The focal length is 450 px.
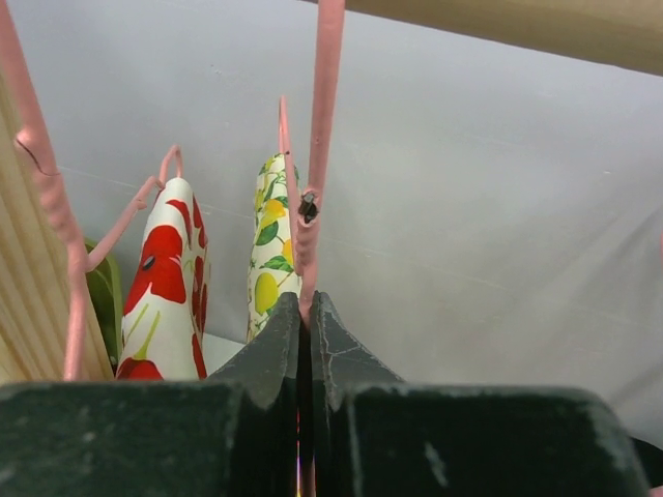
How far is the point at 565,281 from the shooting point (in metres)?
0.472

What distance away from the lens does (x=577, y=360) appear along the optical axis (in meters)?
0.551

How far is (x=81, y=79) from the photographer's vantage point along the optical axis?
0.408m

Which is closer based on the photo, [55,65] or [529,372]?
[55,65]

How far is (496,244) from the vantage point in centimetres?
45.7

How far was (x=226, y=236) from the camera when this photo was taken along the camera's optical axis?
516 millimetres

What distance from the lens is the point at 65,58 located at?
395mm

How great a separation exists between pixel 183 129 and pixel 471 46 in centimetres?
26.7

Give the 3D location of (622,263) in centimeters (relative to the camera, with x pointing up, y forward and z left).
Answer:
(-1.5, 44.6, -28.2)

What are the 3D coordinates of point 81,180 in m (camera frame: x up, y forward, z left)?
(0.077, 0.493, 0.284)

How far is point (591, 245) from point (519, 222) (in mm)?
73

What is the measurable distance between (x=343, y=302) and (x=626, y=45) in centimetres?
48.9

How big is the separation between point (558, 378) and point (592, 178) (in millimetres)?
298

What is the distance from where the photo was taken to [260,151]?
1.418ft

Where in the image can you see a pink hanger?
(322,104)

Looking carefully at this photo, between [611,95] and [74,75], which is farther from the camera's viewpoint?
[74,75]

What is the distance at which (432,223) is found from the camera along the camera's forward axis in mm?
452

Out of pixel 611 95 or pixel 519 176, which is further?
pixel 519 176
